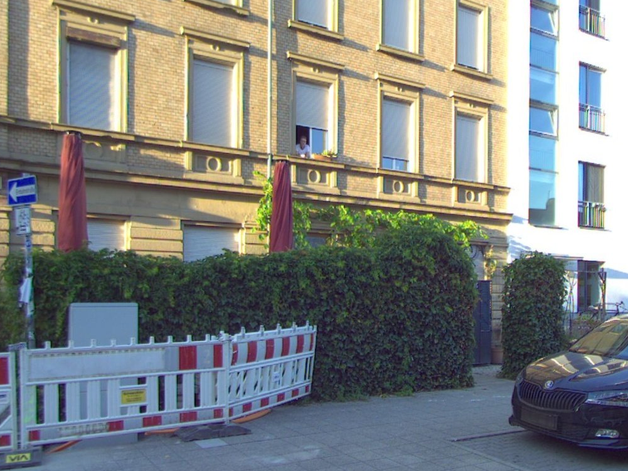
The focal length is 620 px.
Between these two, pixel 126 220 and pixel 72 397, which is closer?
pixel 72 397

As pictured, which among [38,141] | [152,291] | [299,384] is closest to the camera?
[152,291]

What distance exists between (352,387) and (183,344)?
3.34m

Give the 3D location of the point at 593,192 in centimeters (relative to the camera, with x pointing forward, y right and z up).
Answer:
(2336, 1066, 158)

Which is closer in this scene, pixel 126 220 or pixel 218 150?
pixel 126 220

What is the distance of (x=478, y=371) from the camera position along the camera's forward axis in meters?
11.9

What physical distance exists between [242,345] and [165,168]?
8842 millimetres

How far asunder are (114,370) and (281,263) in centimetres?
307

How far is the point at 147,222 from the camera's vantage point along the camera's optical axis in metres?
15.1

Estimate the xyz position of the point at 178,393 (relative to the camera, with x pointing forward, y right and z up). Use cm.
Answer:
(672, -149, -167)

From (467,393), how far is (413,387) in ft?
2.93

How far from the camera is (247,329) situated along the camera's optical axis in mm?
8610

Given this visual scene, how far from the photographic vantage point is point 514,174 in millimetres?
21195

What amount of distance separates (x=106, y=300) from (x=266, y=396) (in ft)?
7.63

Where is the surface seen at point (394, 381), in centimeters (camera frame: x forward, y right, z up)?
(975, 129, -226)

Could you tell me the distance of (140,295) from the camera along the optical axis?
7.99 m

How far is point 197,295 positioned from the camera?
27.4ft

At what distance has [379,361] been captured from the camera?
963 cm

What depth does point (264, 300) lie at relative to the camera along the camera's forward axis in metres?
8.73

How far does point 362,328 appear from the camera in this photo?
9.49 metres

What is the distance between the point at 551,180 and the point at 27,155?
674 inches

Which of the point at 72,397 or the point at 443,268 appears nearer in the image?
the point at 72,397

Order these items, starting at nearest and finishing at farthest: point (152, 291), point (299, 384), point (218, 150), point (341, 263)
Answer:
point (152, 291), point (299, 384), point (341, 263), point (218, 150)
